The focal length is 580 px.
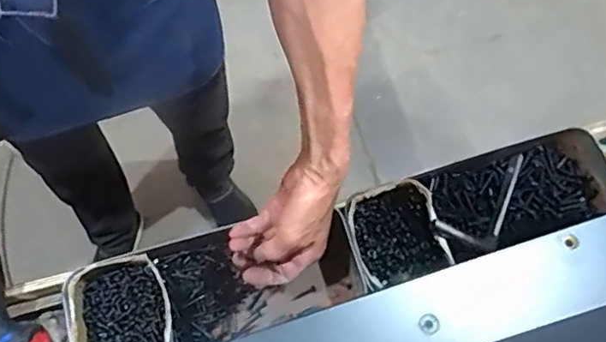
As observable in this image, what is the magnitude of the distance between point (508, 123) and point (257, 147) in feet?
2.119

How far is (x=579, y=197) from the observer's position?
28.28 inches

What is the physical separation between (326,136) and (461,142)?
0.962 metres

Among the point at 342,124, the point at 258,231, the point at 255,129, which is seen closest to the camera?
the point at 342,124

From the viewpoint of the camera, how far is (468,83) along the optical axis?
1474 millimetres

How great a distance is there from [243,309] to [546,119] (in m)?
1.125

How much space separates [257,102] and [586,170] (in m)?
0.784

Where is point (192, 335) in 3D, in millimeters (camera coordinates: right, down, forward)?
(-124, 184, 646)

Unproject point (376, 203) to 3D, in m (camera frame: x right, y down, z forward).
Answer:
(0.086, 0.038, 0.687)

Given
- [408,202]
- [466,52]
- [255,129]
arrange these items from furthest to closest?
[466,52] > [255,129] > [408,202]

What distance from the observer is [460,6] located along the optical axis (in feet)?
5.005

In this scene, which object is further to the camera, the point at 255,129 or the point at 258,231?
the point at 255,129

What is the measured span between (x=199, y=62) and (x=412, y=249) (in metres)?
0.359

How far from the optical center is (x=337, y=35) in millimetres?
467

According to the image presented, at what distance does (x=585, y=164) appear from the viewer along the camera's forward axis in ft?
2.366

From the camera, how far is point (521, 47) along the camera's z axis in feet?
5.090

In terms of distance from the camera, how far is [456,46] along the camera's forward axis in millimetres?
1489

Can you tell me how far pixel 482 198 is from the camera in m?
0.702

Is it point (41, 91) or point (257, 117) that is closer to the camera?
point (41, 91)

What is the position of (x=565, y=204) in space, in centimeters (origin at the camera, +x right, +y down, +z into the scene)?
(31.9, 4.1, 71.7)

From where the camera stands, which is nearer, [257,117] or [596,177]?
[596,177]

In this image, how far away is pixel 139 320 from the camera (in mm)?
641

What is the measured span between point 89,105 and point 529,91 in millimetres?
1208
